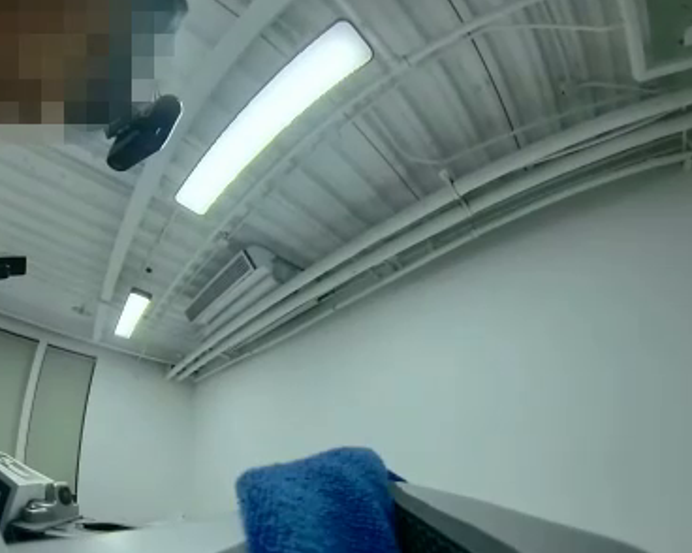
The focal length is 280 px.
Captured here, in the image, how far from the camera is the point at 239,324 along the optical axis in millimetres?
2606

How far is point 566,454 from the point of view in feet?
3.03

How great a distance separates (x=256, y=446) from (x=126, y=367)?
2463 mm

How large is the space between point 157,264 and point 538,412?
3107 millimetres

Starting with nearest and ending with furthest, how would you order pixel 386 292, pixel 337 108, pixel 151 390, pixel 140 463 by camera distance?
pixel 337 108, pixel 386 292, pixel 140 463, pixel 151 390

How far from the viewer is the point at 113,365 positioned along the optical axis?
3251mm

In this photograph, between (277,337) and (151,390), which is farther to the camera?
(151,390)

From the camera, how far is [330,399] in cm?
207.4

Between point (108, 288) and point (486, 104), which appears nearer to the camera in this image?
point (486, 104)

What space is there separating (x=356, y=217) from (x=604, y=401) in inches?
75.87

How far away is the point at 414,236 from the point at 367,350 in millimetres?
894

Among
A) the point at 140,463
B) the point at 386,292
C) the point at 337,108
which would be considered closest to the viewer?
the point at 337,108

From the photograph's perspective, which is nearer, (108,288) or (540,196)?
(540,196)

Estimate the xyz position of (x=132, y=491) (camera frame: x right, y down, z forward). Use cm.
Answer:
(-277.8, 247.9, 243.9)

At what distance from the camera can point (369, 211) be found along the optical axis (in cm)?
211.9

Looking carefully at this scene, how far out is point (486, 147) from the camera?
166.7 centimetres

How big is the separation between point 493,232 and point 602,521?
1.77 m

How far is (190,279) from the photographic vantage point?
2612 millimetres

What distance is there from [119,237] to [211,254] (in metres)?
0.74

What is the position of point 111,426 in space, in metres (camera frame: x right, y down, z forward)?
(-3.090, 1.721, 2.772)

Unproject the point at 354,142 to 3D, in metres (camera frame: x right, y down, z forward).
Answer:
(0.042, -0.802, 1.686)

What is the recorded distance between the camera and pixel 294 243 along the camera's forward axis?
7.721ft

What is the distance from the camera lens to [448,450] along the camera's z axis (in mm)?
1313
